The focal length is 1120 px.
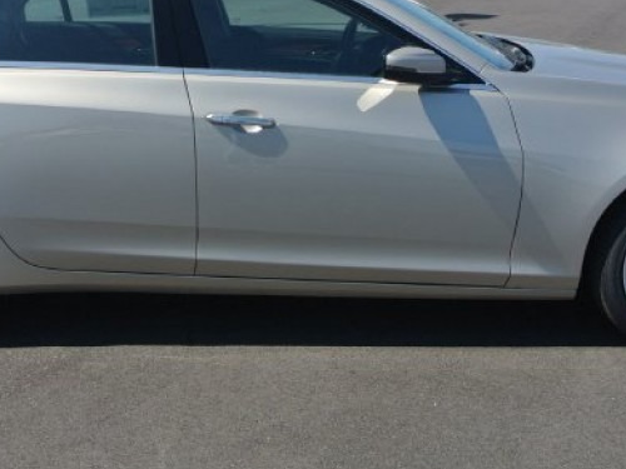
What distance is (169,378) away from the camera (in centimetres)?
451

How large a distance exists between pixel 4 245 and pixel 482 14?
14.0 metres

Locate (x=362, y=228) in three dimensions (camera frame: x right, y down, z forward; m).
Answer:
(0.20, -0.03, 4.59)

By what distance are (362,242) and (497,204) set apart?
0.57 m

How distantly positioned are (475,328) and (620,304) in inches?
25.8

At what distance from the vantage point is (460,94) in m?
4.56

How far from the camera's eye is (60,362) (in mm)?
4638

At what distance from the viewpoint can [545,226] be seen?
15.2 feet

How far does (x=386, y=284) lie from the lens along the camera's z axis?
470 cm

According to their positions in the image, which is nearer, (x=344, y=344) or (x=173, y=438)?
(x=173, y=438)

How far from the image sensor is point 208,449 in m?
3.95

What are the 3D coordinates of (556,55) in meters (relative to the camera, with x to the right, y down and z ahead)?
(1.14, -0.84, 5.28)

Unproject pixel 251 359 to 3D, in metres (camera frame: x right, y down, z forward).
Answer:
(-0.26, 0.52, 4.71)

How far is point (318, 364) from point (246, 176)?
0.84 meters

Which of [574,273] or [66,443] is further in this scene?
[574,273]

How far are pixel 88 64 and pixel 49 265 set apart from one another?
33.9 inches

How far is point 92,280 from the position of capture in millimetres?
4708

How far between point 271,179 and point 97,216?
2.42 feet

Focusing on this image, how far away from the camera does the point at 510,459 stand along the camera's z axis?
12.9ft

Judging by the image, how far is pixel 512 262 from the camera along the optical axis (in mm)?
4675
